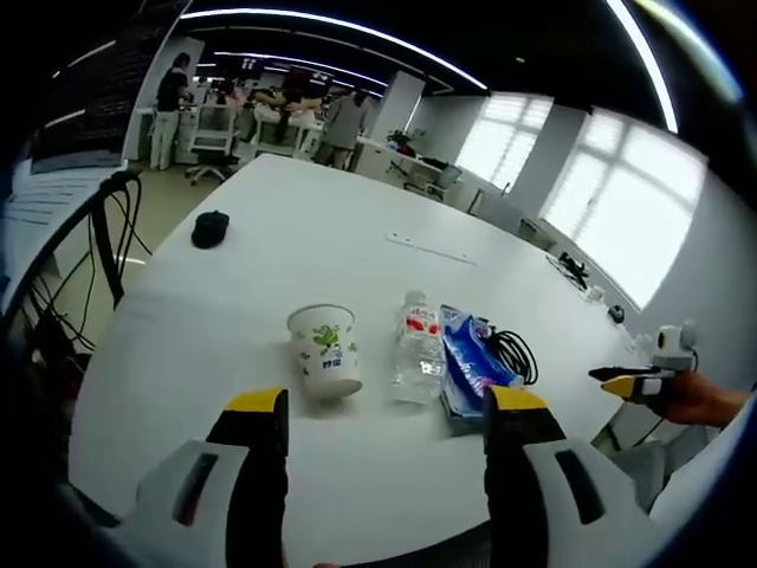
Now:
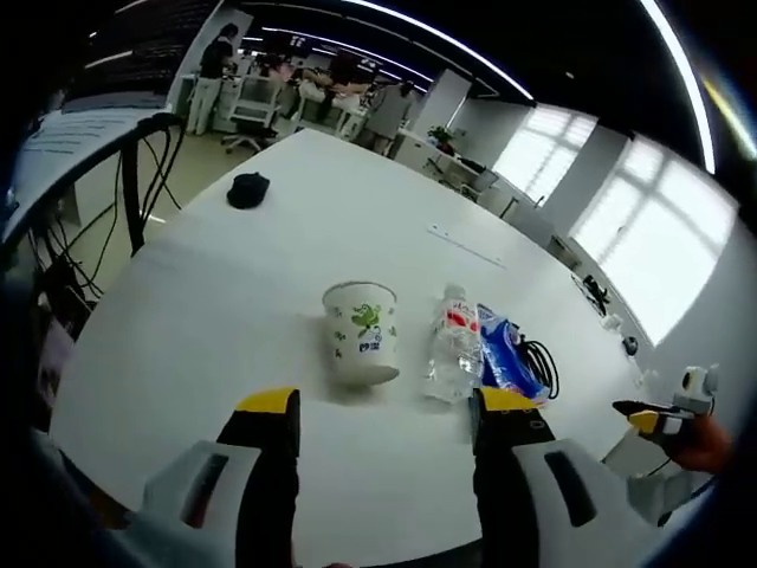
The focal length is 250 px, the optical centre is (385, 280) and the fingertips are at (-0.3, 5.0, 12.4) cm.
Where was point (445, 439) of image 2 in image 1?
[420, 439]
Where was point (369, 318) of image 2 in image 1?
[329, 338]
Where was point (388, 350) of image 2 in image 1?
[350, 365]
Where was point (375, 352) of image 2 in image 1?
[337, 367]
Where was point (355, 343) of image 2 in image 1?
[319, 361]
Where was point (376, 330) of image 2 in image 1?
[337, 348]
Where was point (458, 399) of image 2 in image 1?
[428, 399]
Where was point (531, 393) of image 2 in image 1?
[505, 383]
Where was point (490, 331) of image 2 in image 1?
[455, 330]
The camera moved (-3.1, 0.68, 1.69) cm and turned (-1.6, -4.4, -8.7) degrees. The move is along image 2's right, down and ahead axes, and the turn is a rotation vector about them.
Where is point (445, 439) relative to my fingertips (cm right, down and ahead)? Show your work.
Same point in image 1: (420, 439)
Lens distortion: too large to triangulate
Depth by eye ≈ 21.2 cm
Right of the camera ≈ 6.1 cm
Down from the camera ≈ 16.2 cm
Offset = (right, down, depth) - fingertips = (6.1, 16.2, 21.2) - (-0.3, 5.0, 12.4) = (6.4, 11.2, 8.8) cm
Would closing now pinch that exact spot? no
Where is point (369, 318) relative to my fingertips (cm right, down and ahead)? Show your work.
Same point in image 1: (329, 338)
Lens distortion: too large to triangulate
Depth by eye ≈ 20.8 cm
Right of the camera = (x - centre x) * depth / focal length = (369 - 385) * 20.8 / 250 = -1.3 cm
Down from the camera = (y - centre y) * depth / focal length = (318 - 280) * 20.8 / 250 = 3.2 cm
Offset = (right, down, depth) - fingertips = (-1.3, 3.2, 20.8) - (-0.3, 5.0, 12.4) = (-1.0, -1.8, 8.4) cm
Would closing now pinch that exact spot? no
